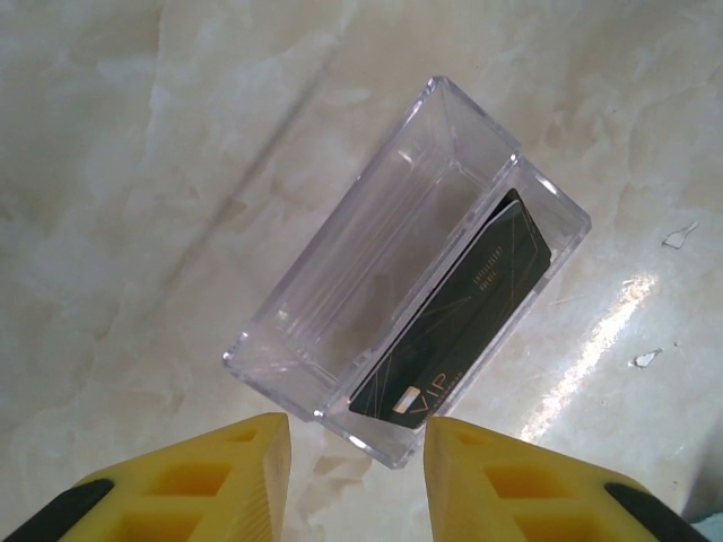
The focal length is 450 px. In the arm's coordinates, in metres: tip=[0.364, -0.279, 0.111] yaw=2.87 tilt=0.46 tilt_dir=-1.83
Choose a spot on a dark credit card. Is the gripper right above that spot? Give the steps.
Dark credit card: pixel (458, 322)
Spot straight below the gripper: (358, 383)
Error right in the picture ~ 0.034 m
Error up in the picture ~ 0.018 m
Picture right, in the arm's axes = (cos(yaw), sin(yaw)) = (cos(2.87), sin(2.87)) = (-0.963, 0.268)
Picture up, in the arm's axes = (-sin(yaw), cos(yaw)) = (-0.268, -0.963)
Move = error right * picture right + error up * picture up = 0.034 * (-0.963, 0.268) + 0.018 * (-0.268, -0.963) = (-0.038, -0.008) m
New position = tip + move = (0.364, -0.279) + (-0.038, -0.008) = (0.326, -0.287) m
Length of the move = sqrt((-0.038)**2 + (-0.008)**2) = 0.039 m
Lined up (within 0.02 m)? 0.039 >= 0.02, so no
